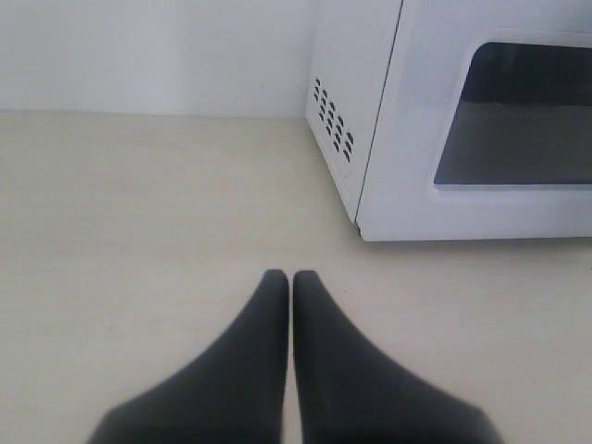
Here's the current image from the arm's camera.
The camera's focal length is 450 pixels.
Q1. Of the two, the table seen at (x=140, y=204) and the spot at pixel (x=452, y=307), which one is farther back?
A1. Probably the table seen at (x=140, y=204).

